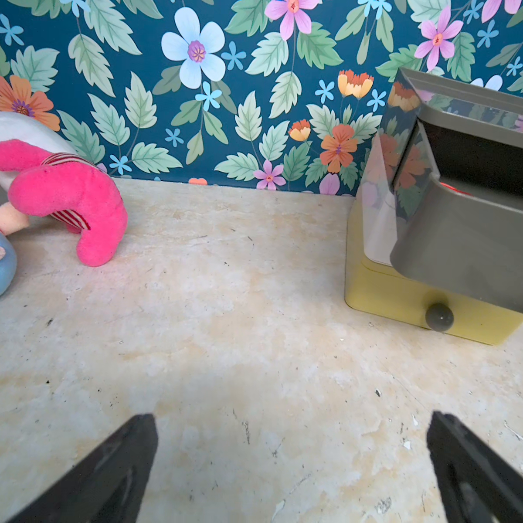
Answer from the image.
Would a person facing the camera need to reach to their right to get the yellow bottom tier at (382, 293)?
no
Shifting the gripper to the camera's left: is that moving closer to the yellow bottom tier at (382, 293)?
no
